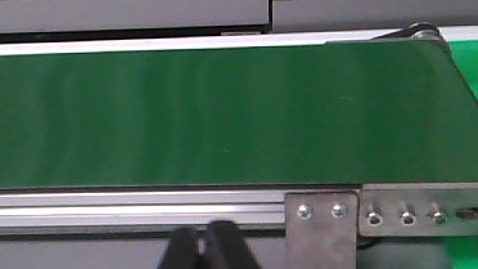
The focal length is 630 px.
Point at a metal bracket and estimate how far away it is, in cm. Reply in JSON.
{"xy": [321, 218], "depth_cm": 28.6}
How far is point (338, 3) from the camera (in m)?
0.551
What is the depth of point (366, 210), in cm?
28.1
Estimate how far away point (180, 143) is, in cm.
32.3
